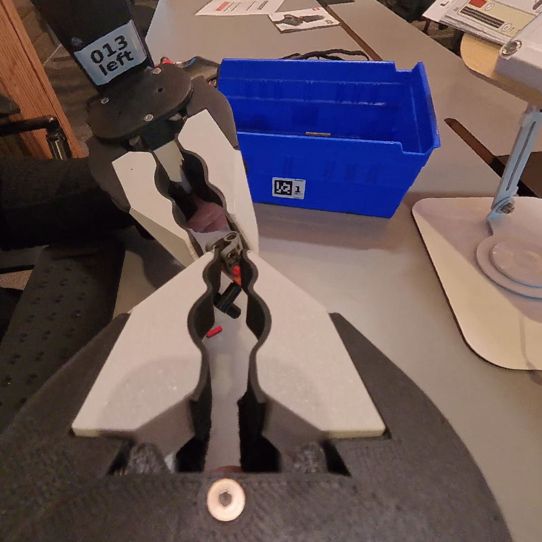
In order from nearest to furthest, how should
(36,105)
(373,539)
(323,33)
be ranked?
(373,539) < (36,105) < (323,33)

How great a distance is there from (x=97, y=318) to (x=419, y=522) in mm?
312

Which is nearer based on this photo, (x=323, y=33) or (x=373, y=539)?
(x=373, y=539)

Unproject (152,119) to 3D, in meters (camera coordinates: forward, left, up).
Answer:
(0.190, 0.074, 0.093)

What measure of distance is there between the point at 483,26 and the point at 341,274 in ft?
0.81

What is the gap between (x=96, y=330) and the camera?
0.935 feet

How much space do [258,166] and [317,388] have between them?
34.3cm

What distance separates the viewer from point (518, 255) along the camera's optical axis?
1.197 feet

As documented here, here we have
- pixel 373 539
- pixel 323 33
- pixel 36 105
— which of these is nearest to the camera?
pixel 373 539

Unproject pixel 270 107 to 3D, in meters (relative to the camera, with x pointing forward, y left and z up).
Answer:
(0.520, 0.005, 0.261)

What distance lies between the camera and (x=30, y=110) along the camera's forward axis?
1.729 ft

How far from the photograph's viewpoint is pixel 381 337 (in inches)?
12.20

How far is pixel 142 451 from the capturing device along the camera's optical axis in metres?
0.06

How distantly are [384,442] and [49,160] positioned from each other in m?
0.43

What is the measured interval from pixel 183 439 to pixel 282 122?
1.781 feet

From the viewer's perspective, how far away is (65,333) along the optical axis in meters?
0.27

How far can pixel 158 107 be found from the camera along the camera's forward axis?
0.19 metres

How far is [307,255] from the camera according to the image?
0.37 meters

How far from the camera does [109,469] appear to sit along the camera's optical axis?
5.2cm

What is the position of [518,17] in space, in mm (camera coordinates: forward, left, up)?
(294, -197, 205)

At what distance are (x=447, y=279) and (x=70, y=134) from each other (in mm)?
761
